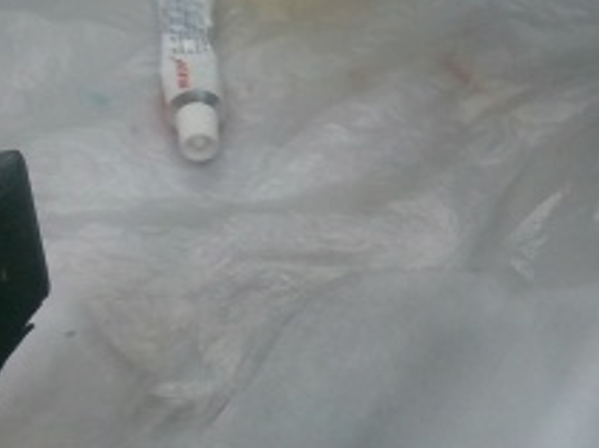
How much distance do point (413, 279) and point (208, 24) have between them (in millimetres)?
137

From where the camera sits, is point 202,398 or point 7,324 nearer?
point 7,324

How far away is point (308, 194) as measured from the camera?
218 millimetres

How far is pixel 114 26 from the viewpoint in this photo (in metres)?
0.263

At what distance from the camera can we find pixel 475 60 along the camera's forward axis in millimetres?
267

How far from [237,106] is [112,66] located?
5.4 cm

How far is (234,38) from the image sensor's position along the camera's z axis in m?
0.264

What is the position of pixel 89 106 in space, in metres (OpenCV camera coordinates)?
(-0.080, -0.045, 0.235)

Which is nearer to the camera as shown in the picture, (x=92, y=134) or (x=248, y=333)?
(x=248, y=333)

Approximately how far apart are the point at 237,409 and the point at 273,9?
185 mm

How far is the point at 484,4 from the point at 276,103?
12.4 centimetres

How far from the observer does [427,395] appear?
0.177 meters

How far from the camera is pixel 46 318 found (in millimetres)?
183

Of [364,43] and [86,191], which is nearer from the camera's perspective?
[86,191]

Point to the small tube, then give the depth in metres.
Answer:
(188, 55), 0.238 metres

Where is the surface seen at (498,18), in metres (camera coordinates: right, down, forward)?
(0.094, -0.098, 0.286)

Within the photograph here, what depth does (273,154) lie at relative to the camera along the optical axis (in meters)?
0.228

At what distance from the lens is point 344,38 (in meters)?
0.271
